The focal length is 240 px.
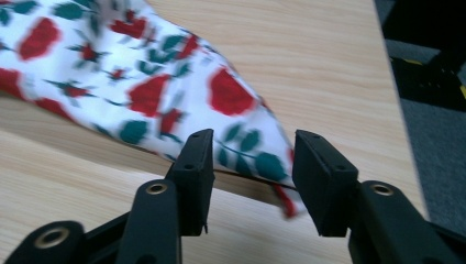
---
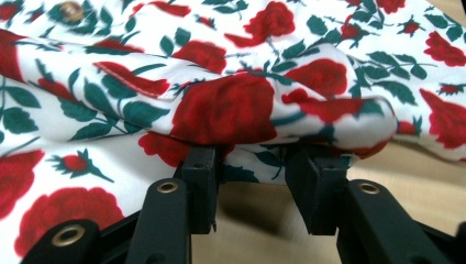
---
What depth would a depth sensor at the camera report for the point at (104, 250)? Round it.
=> about 6 centimeters
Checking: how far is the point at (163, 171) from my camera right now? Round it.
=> about 10 centimeters
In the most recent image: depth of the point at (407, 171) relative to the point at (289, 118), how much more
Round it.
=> about 4 centimeters
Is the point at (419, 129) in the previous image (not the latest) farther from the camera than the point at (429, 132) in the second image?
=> yes
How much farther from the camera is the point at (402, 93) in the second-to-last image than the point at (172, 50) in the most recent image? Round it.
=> 96 centimeters
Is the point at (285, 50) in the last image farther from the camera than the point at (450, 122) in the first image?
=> no
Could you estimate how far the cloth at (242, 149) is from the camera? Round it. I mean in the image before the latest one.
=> about 14 centimeters
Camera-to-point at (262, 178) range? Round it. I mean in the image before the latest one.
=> about 14 centimeters
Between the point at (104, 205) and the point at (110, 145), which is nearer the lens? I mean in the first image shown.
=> the point at (104, 205)
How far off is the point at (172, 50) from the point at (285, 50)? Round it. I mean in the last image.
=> about 7 centimeters
